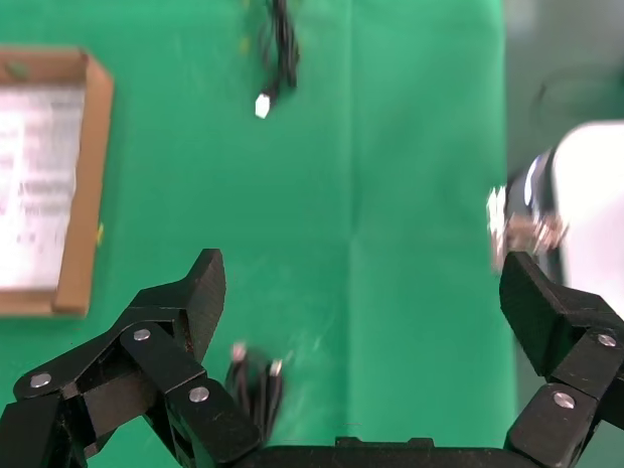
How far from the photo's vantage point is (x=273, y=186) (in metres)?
0.412

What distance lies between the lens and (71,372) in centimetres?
9.7

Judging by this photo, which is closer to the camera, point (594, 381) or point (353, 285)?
point (594, 381)

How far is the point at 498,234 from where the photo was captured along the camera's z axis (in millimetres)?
392

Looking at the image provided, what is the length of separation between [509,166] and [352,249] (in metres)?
0.170

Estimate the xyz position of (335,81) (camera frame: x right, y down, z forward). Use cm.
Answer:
(2.4, -15.0, 42.9)

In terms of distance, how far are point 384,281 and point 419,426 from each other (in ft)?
0.413

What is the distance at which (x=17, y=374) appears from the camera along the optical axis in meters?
0.392

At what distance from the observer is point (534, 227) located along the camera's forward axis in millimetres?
391

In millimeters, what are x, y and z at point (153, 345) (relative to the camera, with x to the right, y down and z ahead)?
(-36, 26, 103)

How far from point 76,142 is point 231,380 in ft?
0.880

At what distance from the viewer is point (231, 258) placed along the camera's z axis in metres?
0.401

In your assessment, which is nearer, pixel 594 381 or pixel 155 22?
pixel 594 381

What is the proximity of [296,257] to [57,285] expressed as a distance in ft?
0.647

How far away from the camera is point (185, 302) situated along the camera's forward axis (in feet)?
0.404

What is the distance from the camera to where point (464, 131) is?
413mm

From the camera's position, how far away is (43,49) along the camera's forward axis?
415mm

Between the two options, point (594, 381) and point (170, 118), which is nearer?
point (594, 381)

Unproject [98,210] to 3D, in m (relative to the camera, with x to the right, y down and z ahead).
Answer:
(-0.194, -0.021, 0.411)

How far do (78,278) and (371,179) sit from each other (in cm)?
27.3

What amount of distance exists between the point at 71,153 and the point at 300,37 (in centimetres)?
24.7
